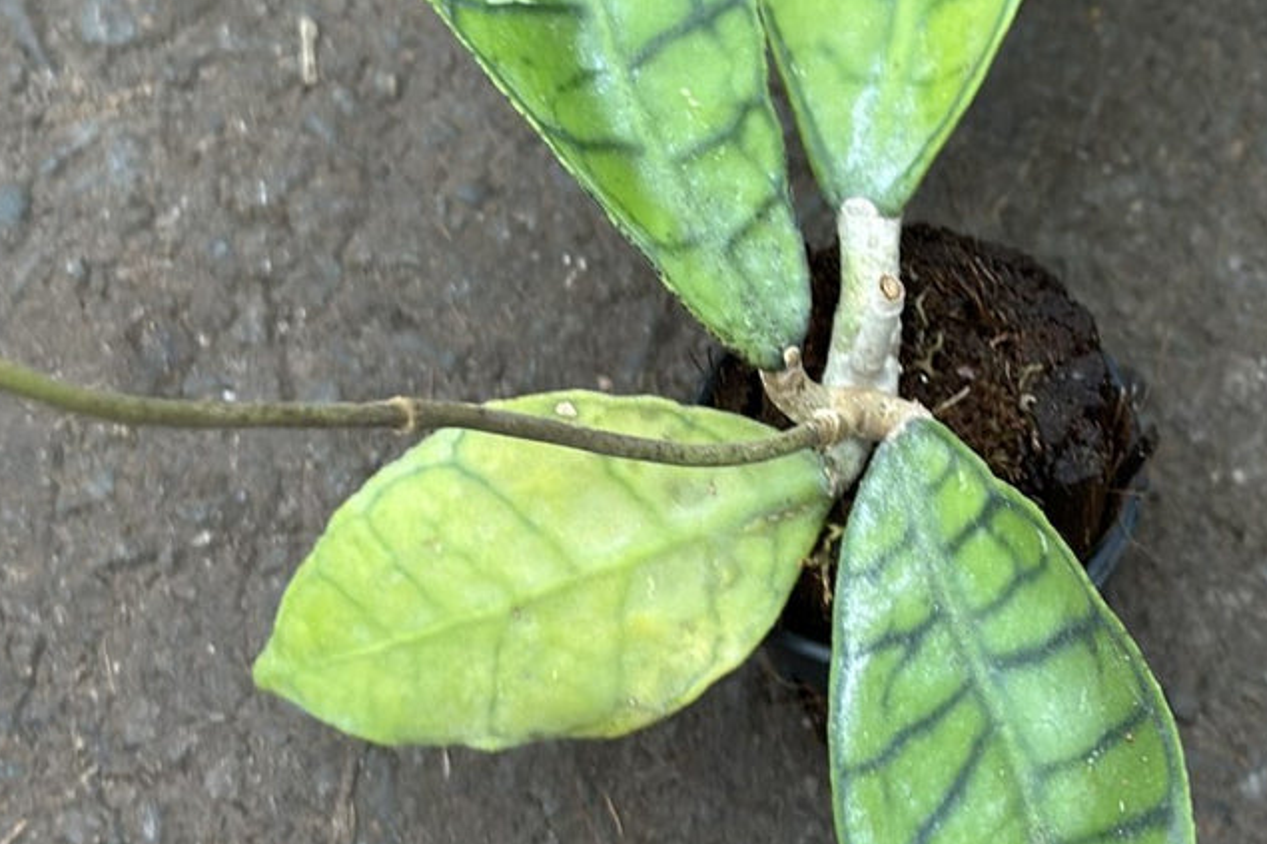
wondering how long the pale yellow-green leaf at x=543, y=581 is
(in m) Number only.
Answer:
0.084
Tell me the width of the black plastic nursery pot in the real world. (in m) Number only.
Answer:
0.066
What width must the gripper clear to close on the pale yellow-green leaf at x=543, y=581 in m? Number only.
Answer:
0.048
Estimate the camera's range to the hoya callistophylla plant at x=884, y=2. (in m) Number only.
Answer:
0.425
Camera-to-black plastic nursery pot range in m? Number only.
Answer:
0.444
